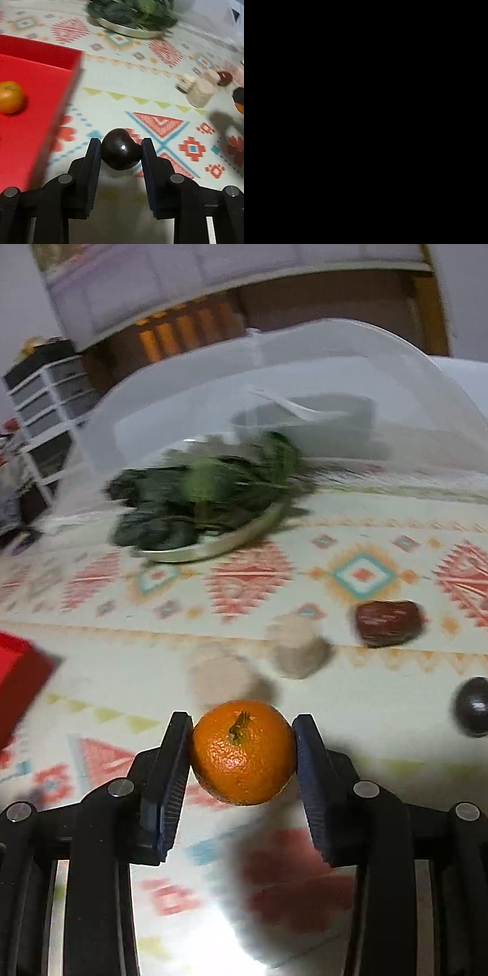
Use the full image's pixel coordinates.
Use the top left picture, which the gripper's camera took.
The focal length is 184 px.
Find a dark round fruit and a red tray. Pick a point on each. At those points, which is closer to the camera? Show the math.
Dark round fruit: at (121, 152), depth ≈ 11.0 cm
Red tray: at (8, 43), depth ≈ 20.7 cm
Compare the depths: 11.0 < 20.7
Closer: dark round fruit
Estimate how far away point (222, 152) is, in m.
0.20
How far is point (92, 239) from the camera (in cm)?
11.1
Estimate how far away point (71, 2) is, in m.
0.41
